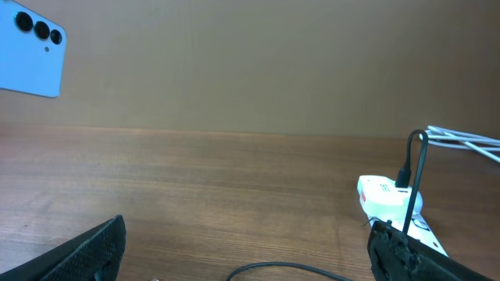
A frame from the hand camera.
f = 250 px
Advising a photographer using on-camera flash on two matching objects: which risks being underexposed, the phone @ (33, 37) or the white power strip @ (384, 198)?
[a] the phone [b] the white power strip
[b] the white power strip
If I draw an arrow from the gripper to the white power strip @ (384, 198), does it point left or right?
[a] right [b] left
[a] right
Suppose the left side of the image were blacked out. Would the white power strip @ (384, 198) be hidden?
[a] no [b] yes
[a] no
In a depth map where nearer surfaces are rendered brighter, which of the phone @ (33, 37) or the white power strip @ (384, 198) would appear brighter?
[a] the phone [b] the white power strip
[a] the phone
